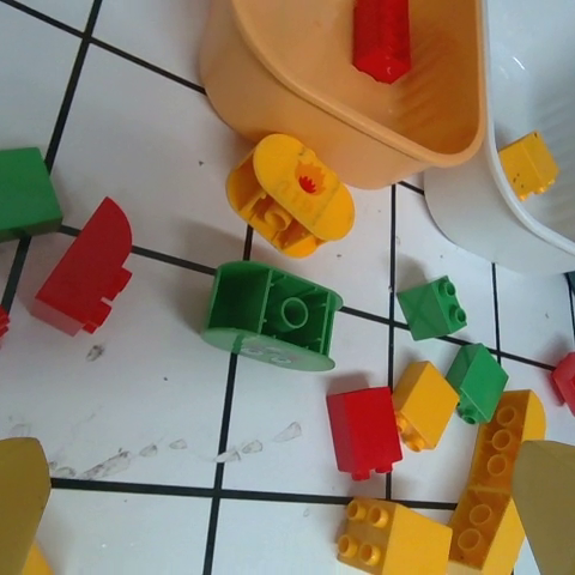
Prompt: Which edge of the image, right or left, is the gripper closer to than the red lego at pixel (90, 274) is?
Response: right

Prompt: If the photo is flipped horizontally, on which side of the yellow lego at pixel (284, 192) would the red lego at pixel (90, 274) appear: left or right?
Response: right

